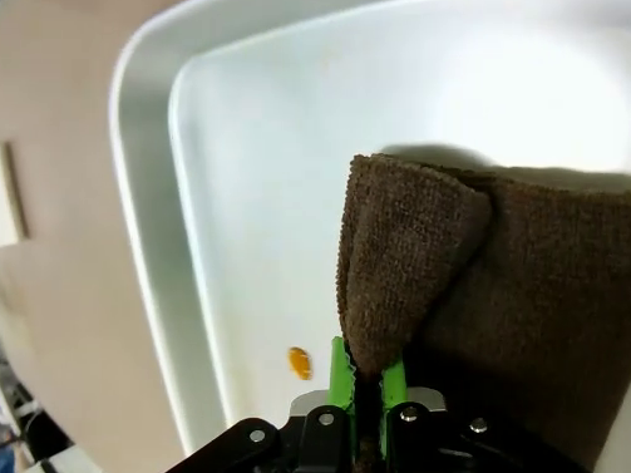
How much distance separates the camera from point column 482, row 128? Roughly 12.6 cm
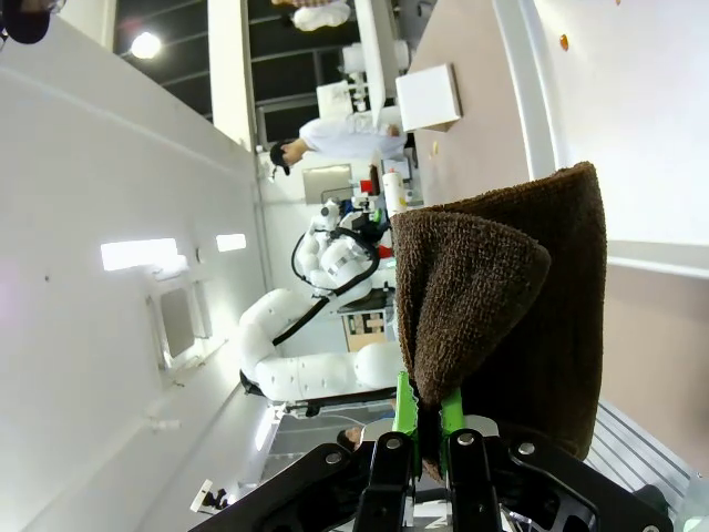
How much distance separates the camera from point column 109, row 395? Roughly 205.7 cm
